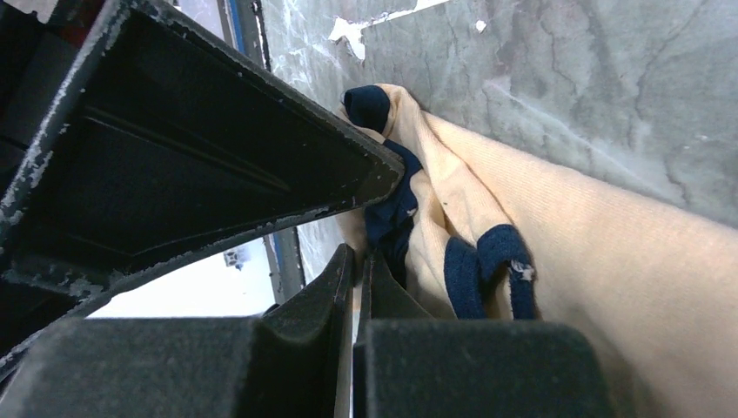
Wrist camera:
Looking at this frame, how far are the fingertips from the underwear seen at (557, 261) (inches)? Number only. 3.3
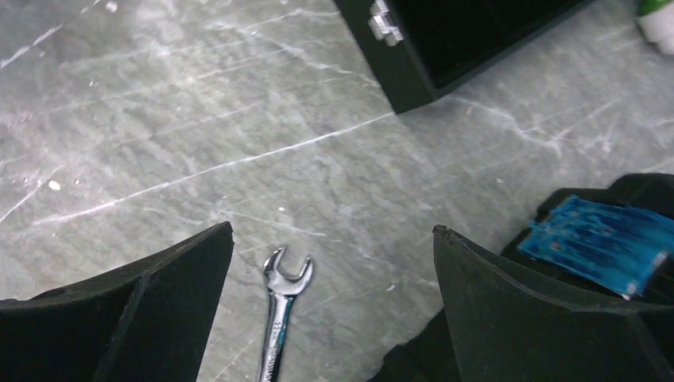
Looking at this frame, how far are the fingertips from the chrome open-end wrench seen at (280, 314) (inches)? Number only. 7.3
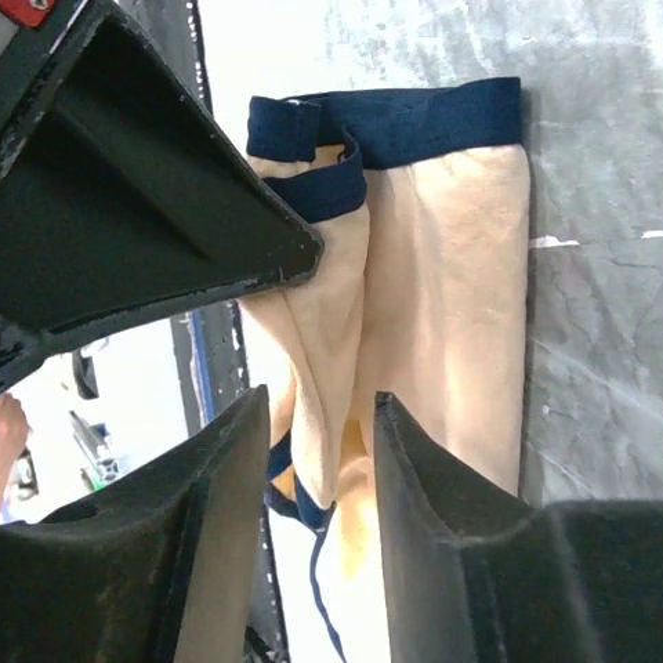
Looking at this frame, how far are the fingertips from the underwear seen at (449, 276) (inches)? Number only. 1.8
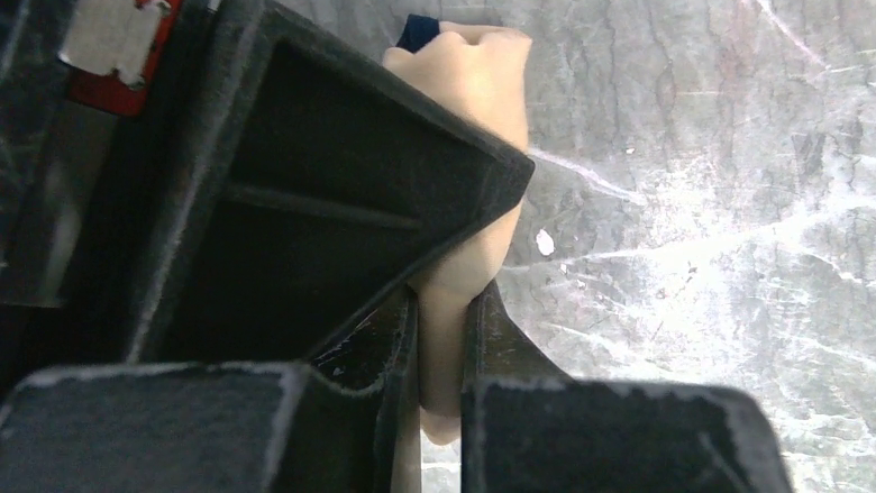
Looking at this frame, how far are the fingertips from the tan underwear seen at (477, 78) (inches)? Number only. 2.5
